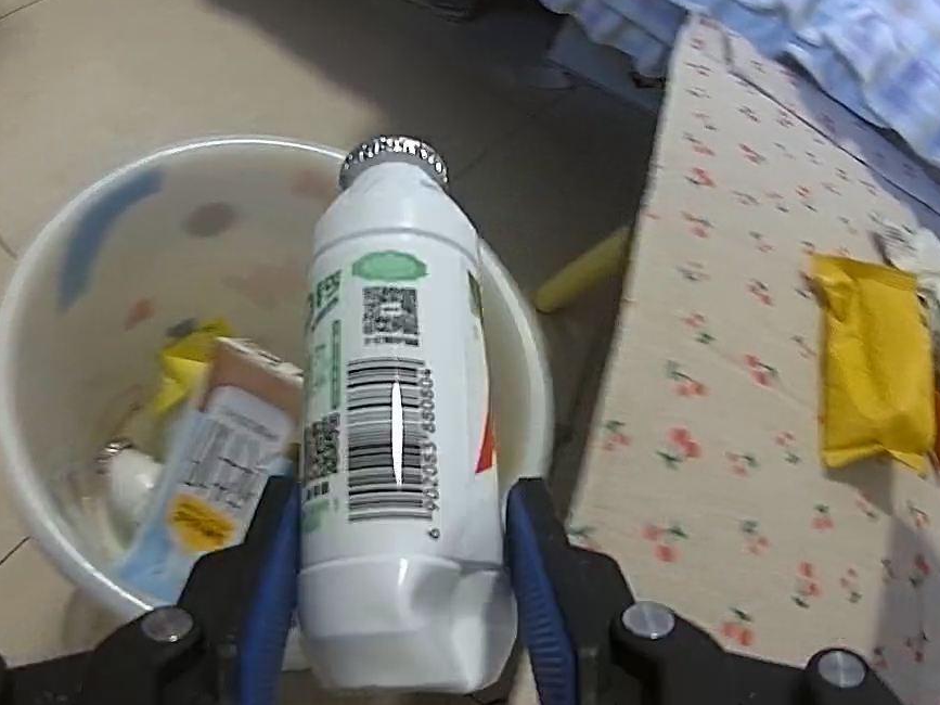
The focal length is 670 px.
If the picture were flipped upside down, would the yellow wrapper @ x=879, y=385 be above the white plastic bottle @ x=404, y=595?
no
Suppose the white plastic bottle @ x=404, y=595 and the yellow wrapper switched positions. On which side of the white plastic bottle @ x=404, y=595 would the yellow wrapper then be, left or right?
left
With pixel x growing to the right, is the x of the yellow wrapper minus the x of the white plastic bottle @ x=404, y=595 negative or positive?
positive
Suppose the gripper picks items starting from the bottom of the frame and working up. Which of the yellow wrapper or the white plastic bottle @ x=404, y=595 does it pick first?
the white plastic bottle
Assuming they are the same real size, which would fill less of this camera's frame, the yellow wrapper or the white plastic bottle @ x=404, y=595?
the yellow wrapper
